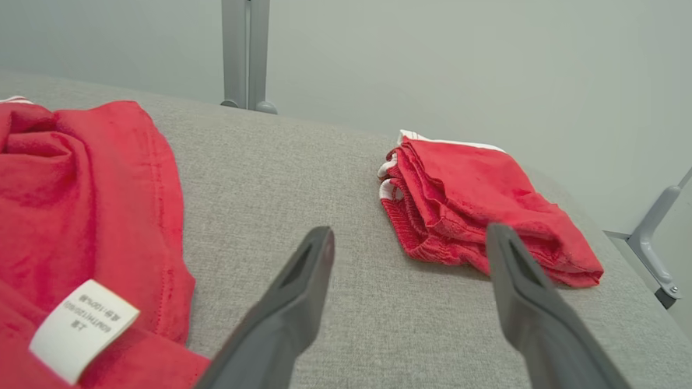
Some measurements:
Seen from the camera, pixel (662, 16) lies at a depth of 0.636 m.
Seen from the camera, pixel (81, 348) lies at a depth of 0.145 m.
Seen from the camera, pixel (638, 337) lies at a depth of 0.247 m.
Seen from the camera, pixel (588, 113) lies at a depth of 0.746 m.
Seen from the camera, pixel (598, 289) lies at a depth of 0.282 m.
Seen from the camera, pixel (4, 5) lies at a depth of 0.676 m.
